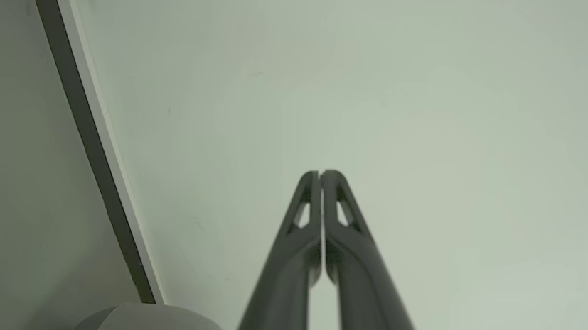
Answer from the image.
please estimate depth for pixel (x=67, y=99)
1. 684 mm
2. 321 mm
1. 684 mm
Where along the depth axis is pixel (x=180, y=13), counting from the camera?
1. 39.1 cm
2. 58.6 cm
2. 58.6 cm
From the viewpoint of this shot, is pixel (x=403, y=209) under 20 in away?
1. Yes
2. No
2. No
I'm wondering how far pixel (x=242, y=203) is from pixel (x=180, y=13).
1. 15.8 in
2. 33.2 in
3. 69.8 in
1. 15.8 in
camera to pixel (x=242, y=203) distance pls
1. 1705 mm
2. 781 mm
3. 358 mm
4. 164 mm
2. 781 mm
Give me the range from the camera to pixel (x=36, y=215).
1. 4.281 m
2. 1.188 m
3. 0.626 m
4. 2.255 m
3. 0.626 m
